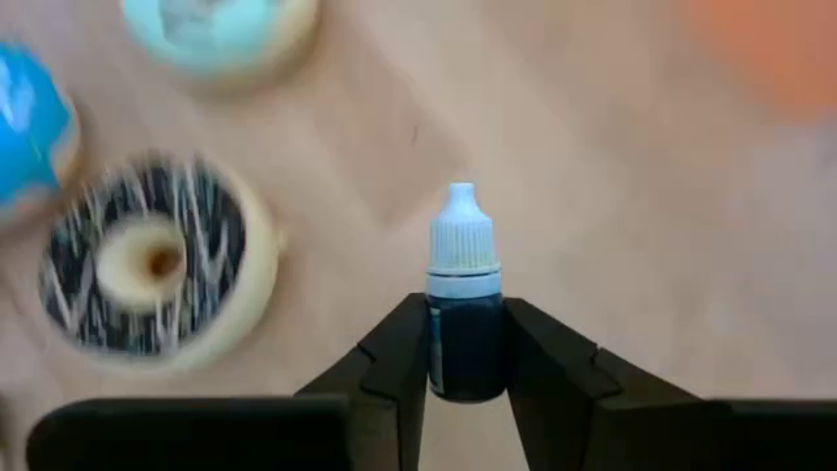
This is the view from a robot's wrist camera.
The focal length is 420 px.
I need the width of the small dark bottle seen at (x=466, y=326). In centimetres, please. Number only. 1.6
How long is the small dark bottle seen at (x=466, y=326) physically? In centimetres, please. Number only. 4.9
Length of the straight line joining the chocolate doughnut seen at (x=144, y=267) and the small dark bottle seen at (x=466, y=326)? In centimetres, please. Number only. 13.0
The chocolate doughnut seen at (x=144, y=267) vs the white cap seen at (x=461, y=236), which is nearer the lens? white cap
